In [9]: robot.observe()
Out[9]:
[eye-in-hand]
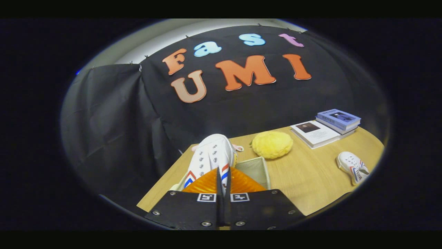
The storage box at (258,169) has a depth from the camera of 24 centimeters.
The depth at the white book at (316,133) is 41 centimeters.
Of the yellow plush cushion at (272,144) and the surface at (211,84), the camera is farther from the surface at (211,84).
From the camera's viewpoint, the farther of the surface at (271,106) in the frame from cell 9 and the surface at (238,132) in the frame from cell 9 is the surface at (238,132) in the frame from cell 9.
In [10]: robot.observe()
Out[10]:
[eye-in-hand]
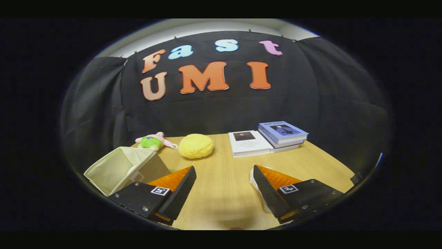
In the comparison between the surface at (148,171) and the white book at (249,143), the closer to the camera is the surface at (148,171).
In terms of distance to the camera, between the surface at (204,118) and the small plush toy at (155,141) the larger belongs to the surface at (204,118).
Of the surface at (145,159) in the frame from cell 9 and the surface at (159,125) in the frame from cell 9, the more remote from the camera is the surface at (159,125) in the frame from cell 9.
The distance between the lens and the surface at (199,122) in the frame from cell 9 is 89 centimeters.
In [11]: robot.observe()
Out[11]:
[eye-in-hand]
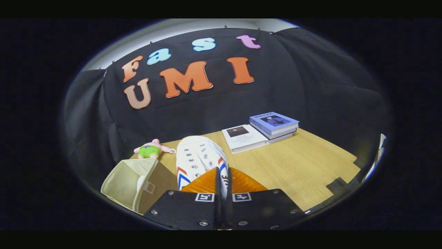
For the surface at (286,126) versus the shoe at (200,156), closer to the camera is the shoe at (200,156).
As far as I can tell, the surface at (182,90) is 75 centimeters from the camera.
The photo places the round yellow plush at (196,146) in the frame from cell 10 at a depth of 43 centimeters.
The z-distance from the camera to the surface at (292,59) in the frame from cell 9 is 56 centimeters.
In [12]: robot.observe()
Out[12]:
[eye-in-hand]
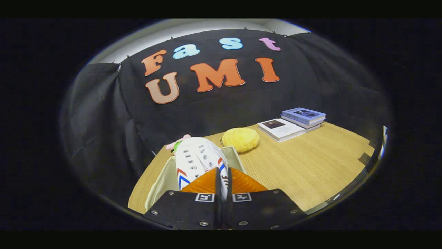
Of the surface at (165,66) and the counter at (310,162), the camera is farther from the surface at (165,66).
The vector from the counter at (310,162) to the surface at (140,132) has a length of 116 centimeters.
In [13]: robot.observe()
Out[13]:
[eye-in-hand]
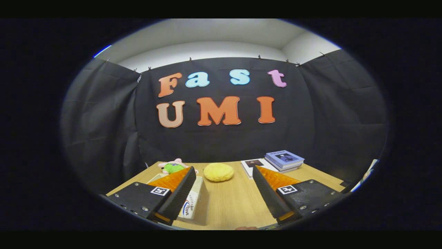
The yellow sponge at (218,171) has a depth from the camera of 51 centimeters.
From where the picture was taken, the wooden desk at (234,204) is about 35 centimeters away.
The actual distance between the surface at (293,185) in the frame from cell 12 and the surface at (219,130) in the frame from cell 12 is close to 72 centimeters.
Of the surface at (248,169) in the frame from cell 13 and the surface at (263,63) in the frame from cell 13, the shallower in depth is the surface at (248,169) in the frame from cell 13.
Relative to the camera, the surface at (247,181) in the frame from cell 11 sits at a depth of 10 centimeters.
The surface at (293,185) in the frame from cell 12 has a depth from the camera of 24 centimeters.
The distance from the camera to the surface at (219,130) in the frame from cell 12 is 90 centimeters.
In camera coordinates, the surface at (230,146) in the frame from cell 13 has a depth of 94 centimeters.
